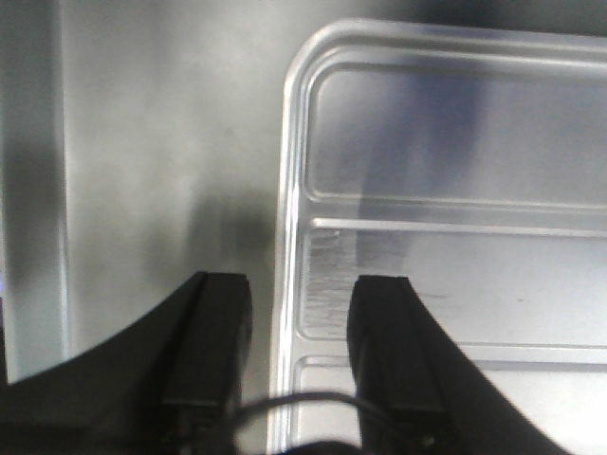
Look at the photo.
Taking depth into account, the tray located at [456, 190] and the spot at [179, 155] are 8.7 centimeters apart.
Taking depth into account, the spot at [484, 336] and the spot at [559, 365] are 2.7 centimeters apart.
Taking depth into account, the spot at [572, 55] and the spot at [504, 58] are 2.0 centimeters apart.
